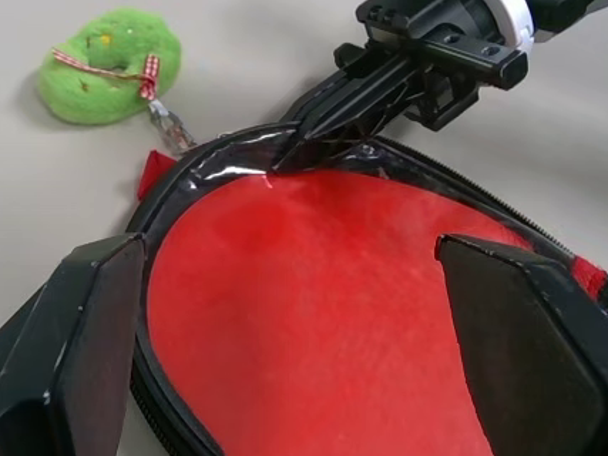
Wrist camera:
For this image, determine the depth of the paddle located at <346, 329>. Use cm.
Looks like 21.3 cm.
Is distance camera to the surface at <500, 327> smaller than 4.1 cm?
Nope
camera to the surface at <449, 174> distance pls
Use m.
0.259 m from the camera.
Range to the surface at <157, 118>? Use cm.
25.9 cm.
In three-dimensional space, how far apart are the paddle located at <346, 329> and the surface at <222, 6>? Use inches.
Approximately 8.7 in.
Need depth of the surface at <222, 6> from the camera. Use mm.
Somewhere near 334 mm.
